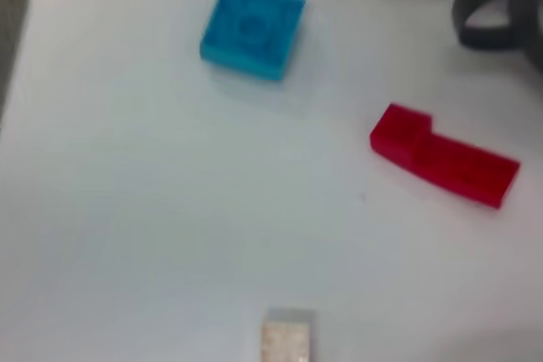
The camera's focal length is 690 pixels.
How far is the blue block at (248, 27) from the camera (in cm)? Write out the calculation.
Physical size ≈ 3.3 cm
Opposite edges: (211, 17), (293, 40)
Apparent size = sqrt((293 - 211)^2 + (40 - 17)^2) = 85 px
Depth = focal length * physical size / apparent size = 690 * 3.3 / 85 = 26.8 cm
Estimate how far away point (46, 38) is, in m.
0.280
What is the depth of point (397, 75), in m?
0.268
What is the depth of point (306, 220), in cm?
25.1
